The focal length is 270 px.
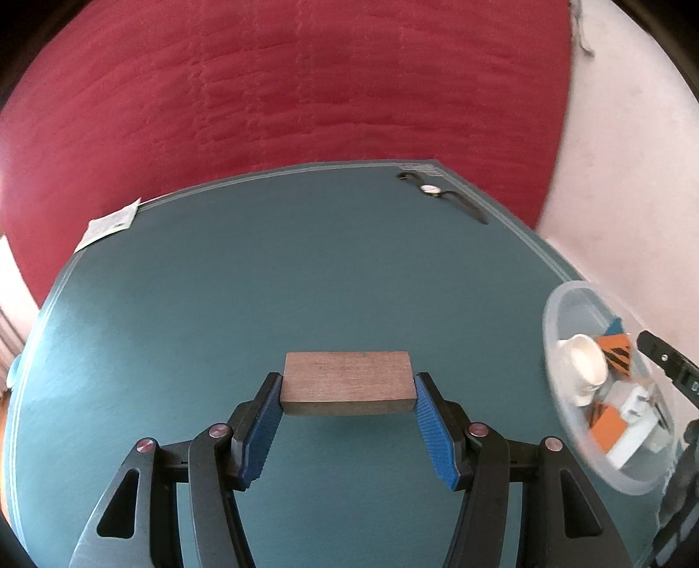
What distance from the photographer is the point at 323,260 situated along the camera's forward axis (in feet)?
0.852

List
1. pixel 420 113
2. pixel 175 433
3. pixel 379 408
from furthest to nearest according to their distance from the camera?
pixel 420 113, pixel 175 433, pixel 379 408

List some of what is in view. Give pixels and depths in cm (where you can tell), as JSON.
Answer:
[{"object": "wristwatch", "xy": [437, 192], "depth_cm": 37.5}, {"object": "brown wooden block", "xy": [347, 388], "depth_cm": 11.1}, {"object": "teal table", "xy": [305, 271], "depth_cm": 24.9}, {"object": "paper slip", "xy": [109, 223]}, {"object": "bowl", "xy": [550, 306], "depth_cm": 18.0}]

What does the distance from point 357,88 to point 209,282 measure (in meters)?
0.445

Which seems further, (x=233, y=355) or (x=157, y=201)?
(x=157, y=201)

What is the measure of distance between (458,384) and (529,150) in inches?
30.04

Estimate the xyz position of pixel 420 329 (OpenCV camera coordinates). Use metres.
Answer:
(0.054, 0.018, 0.205)

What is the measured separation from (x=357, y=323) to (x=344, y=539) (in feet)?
0.501

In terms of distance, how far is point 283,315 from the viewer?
212 millimetres

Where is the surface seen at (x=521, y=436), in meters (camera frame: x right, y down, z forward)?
(0.117, 0.089, 0.142)

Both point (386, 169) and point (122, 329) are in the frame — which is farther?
point (386, 169)

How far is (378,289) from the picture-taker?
0.767 ft

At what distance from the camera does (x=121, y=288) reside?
0.751ft

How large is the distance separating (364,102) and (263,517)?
60.1 centimetres

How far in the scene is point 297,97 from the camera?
1.238 ft

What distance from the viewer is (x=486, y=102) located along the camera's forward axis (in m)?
0.436

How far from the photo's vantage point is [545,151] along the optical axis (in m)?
0.557

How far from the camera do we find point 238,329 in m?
0.200
